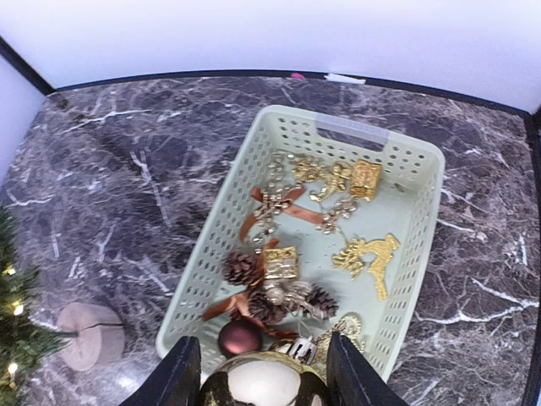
farther target (the point at x=68, y=147, the basket located at x=423, y=169) = The point at x=68, y=147
farther of the brown bauble located at x=239, y=334 and the point at x=494, y=112 = The point at x=494, y=112
camera depth of the point at x=121, y=372 = 13 in
depth at the gold reindeer located at x=382, y=255 = 12 in
closest between the point at x=287, y=96 and the point at x=138, y=57 = The point at x=287, y=96
lens-to-point at x=164, y=226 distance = 15 in
lens-to-point at x=93, y=274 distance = 15 in
